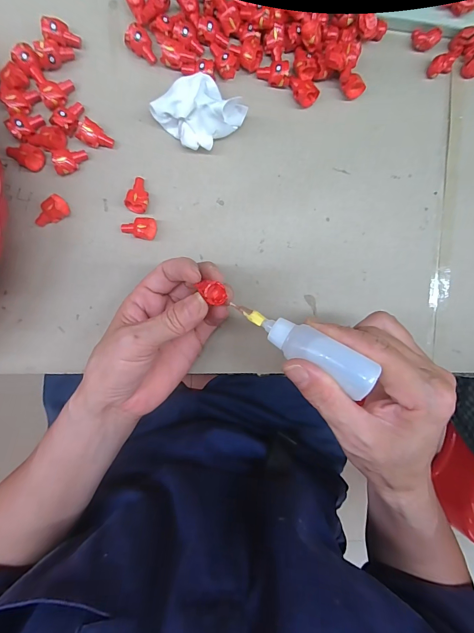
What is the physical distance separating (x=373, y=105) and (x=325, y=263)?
137mm

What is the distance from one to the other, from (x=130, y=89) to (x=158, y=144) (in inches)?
1.81

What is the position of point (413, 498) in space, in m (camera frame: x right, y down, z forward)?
(0.110, 0.113, 0.208)

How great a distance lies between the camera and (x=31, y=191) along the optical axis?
0.846 ft

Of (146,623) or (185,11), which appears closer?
(146,623)

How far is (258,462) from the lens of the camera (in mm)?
352

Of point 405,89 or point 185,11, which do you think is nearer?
point 185,11

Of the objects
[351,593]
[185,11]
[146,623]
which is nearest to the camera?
[146,623]

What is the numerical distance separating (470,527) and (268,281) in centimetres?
62.1

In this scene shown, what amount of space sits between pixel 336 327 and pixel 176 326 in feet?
0.329

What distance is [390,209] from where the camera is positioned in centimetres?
28.6

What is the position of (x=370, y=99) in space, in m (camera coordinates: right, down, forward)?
(0.111, -0.181, 0.276)

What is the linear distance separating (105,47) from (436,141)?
28.0 centimetres

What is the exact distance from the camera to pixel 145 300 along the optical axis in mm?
237

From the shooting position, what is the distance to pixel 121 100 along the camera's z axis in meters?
0.260

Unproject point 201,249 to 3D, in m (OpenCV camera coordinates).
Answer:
(-0.029, -0.055, 0.272)

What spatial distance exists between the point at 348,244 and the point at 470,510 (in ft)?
1.915

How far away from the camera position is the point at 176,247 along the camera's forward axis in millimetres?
269

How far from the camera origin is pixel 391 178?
0.283m

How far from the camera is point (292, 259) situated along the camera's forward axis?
0.280 metres

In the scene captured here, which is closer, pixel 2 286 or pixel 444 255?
pixel 2 286

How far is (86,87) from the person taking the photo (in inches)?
10.10

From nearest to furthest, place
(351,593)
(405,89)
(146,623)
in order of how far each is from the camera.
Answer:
(146,623), (351,593), (405,89)
